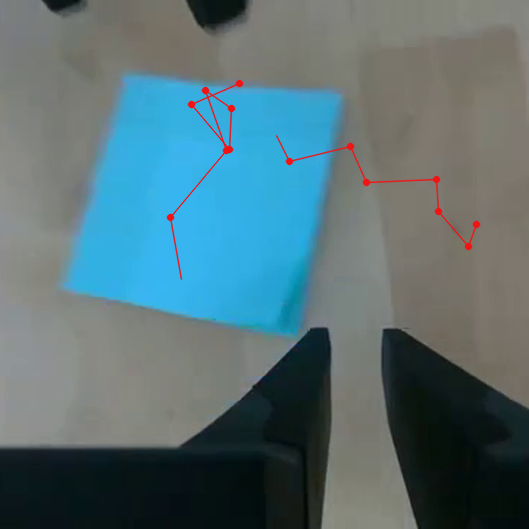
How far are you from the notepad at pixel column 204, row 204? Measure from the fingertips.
6.8 cm
